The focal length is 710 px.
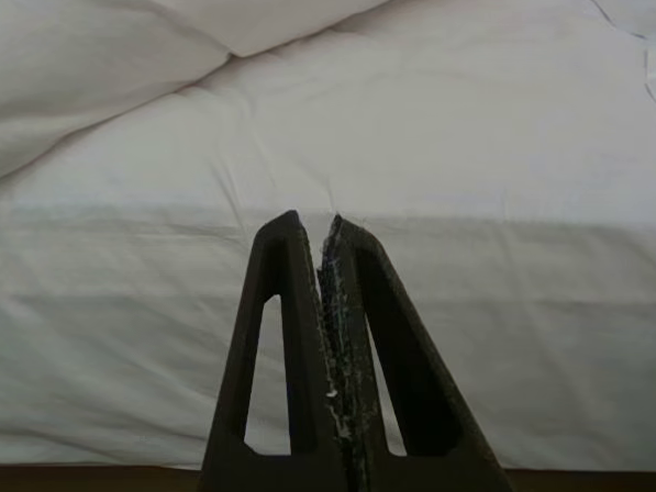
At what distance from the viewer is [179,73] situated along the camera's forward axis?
0.521 m

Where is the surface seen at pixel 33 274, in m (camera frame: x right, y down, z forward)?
(-0.200, 0.019, 0.462)

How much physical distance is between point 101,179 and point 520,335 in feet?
0.994

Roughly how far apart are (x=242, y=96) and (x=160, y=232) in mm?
141

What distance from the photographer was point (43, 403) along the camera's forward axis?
1.663 feet

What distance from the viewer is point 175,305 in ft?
1.563

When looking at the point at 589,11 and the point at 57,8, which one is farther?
the point at 589,11

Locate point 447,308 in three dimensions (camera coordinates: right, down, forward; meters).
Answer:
(0.079, 0.042, 0.483)

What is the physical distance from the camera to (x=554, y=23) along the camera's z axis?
0.685 m

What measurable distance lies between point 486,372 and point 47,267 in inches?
12.35

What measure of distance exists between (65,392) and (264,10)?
32.4 centimetres

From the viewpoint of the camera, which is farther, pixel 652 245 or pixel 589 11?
pixel 589 11

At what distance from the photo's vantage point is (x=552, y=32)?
0.668 meters

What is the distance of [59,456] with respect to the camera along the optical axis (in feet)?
1.781

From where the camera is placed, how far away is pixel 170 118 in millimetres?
506

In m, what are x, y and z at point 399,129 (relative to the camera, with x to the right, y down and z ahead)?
(0.050, -0.085, 0.520)

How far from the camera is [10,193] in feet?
1.485

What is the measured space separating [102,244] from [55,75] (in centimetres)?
11.2

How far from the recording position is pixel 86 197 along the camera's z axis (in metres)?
0.458

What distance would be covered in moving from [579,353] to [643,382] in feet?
0.192

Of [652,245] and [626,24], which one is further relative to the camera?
[626,24]
